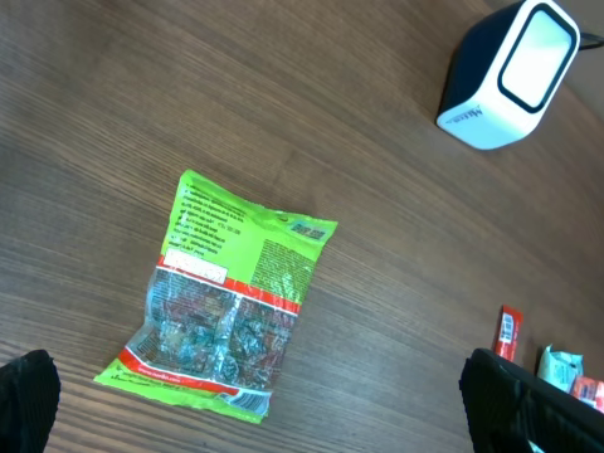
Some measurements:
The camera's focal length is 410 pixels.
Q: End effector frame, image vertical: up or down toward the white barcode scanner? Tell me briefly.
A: Should be up.
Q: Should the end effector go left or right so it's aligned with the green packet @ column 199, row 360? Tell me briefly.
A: From what I can see, left.
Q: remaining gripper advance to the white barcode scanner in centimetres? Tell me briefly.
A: Approx. 33.5 centimetres.
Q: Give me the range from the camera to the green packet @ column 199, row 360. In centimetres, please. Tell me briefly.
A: I'd estimate 29.0 centimetres.
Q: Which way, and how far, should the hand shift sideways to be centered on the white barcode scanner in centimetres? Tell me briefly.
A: Just about 23.4 centimetres to the right.
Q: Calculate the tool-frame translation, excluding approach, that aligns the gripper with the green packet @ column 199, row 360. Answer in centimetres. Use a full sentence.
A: Move the gripper 4.4 centimetres to the left and 14.0 centimetres down.
